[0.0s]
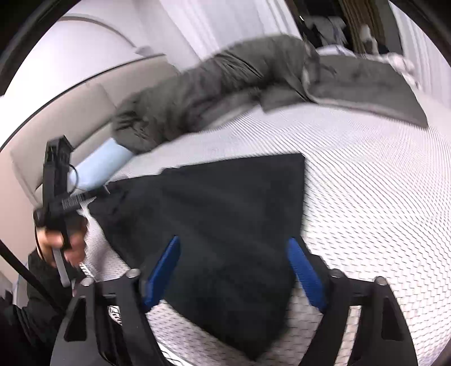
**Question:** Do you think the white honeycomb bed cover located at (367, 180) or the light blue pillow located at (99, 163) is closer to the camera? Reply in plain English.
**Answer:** Of the white honeycomb bed cover located at (367, 180) and the light blue pillow located at (99, 163), the one in front from the camera's view is the white honeycomb bed cover.

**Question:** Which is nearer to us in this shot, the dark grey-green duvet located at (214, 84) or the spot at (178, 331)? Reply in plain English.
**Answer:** Measured from the camera, the closer of the dark grey-green duvet located at (214, 84) and the spot at (178, 331) is the spot at (178, 331).

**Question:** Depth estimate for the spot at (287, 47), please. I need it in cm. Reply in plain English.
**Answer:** The spot at (287, 47) is at a depth of 44.4 centimetres.

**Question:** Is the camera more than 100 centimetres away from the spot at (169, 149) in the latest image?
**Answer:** No

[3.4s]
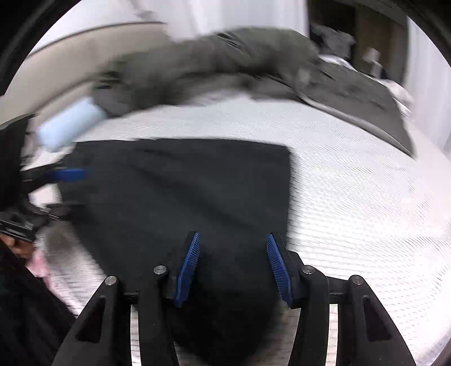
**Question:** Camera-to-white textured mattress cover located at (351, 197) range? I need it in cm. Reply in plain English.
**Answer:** Seen from the camera, the white textured mattress cover located at (351, 197) lies at a depth of 21.2 centimetres.

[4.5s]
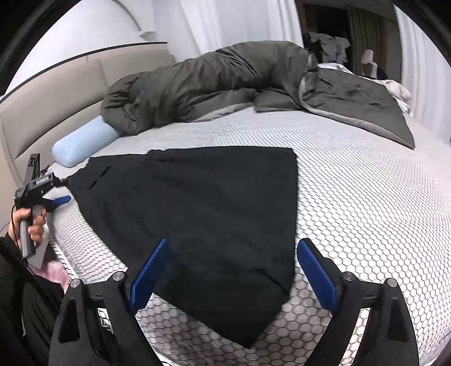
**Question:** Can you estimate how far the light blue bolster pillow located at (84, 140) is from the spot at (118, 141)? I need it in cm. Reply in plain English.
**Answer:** From the spot at (118, 141) to the light blue bolster pillow located at (84, 140) it is 19.7 centimetres.

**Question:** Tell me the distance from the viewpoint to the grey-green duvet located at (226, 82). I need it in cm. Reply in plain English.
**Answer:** The distance between the camera and the grey-green duvet located at (226, 82) comes out to 61.0 centimetres.

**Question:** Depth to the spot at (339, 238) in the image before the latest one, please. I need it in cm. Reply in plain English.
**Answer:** From where the picture was taken, the spot at (339, 238) in the image before the latest one is about 16.8 centimetres away.

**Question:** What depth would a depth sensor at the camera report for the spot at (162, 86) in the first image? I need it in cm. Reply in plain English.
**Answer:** The distance between the lens and the spot at (162, 86) in the first image is 64.7 centimetres.

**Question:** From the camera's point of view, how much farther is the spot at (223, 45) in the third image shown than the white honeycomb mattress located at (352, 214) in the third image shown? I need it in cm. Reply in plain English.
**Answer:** The spot at (223, 45) in the third image shown is farther from the camera than the white honeycomb mattress located at (352, 214) in the third image shown by 114.2 centimetres.

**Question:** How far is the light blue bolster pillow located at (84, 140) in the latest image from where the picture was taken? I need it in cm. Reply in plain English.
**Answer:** The camera sees the light blue bolster pillow located at (84, 140) in the latest image at a depth of 60.1 centimetres.

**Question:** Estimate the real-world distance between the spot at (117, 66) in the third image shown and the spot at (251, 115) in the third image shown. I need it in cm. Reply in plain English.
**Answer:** The vector from the spot at (117, 66) in the third image shown to the spot at (251, 115) in the third image shown has a length of 121.5 centimetres.

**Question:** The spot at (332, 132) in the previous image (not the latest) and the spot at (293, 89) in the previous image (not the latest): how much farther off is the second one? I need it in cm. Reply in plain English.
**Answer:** The spot at (293, 89) in the previous image (not the latest) is more remote from the camera than the spot at (332, 132) in the previous image (not the latest) by 12.8 centimetres.

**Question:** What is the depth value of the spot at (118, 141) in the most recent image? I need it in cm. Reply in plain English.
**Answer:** From where the picture was taken, the spot at (118, 141) in the most recent image is about 68.3 centimetres away.

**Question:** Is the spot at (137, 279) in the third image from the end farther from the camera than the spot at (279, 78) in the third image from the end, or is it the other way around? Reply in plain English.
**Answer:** Measured from the camera, the farther of the spot at (137, 279) in the third image from the end and the spot at (279, 78) in the third image from the end is the spot at (279, 78) in the third image from the end.

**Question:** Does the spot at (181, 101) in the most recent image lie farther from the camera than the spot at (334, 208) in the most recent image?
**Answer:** Yes

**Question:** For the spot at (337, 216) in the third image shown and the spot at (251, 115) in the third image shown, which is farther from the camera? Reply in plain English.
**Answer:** Of the spot at (337, 216) in the third image shown and the spot at (251, 115) in the third image shown, the one with the larger depth is the spot at (251, 115) in the third image shown.

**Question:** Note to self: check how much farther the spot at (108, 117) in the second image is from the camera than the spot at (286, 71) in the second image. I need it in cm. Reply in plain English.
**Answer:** Along the depth axis, the spot at (108, 117) in the second image lies beyond the spot at (286, 71) in the second image by 14.5 centimetres.

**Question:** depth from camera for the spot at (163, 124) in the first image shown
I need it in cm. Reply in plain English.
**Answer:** The camera sees the spot at (163, 124) in the first image shown at a depth of 67.3 centimetres.

